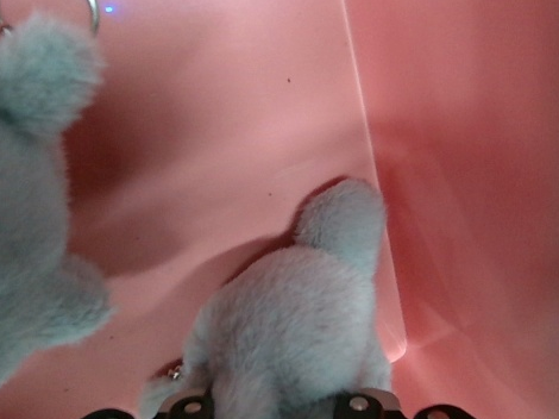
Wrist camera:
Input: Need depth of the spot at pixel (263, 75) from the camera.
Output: 14.3 centimeters
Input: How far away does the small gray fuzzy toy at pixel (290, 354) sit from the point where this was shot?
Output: 12.7 centimeters
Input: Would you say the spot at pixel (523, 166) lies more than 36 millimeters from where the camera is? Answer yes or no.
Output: Yes
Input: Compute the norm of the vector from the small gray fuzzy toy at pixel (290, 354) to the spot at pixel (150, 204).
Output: 6.7 centimeters
